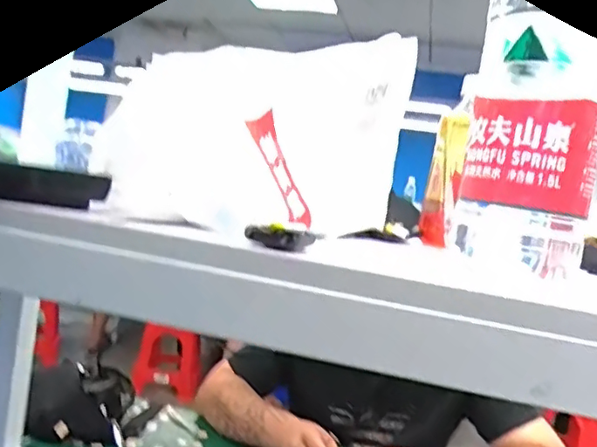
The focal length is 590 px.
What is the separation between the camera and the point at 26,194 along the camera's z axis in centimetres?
40.0

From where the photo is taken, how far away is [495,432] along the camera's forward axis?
1.027 meters

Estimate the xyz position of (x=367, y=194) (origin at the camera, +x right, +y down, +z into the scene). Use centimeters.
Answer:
(6.4, -2.7, 54.5)

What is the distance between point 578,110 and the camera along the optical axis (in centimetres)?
37.1

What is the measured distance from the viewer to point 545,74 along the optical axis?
0.372 metres

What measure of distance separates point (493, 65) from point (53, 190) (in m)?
0.324

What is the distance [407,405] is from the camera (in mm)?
1077

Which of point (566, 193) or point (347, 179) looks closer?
point (566, 193)

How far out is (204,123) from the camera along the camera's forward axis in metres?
0.541

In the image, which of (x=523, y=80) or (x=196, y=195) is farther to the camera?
(x=196, y=195)

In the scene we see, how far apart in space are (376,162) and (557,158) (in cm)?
18.7

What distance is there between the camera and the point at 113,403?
1102 millimetres

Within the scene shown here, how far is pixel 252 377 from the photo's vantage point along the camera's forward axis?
1176 millimetres

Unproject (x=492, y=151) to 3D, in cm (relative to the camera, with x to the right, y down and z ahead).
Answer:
(12.7, -4.7, 38.7)

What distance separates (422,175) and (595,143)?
26.6 cm

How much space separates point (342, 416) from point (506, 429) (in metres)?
0.304

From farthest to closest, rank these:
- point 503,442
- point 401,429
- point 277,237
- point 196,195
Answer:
point 401,429 → point 503,442 → point 196,195 → point 277,237

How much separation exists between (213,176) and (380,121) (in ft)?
0.548

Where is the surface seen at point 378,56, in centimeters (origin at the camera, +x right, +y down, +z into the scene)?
(6.4, -13.5, 47.9)

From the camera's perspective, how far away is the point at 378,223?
0.570m

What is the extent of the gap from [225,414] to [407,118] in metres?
0.754

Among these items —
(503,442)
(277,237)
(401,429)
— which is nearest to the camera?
(277,237)

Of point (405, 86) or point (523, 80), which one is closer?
point (523, 80)
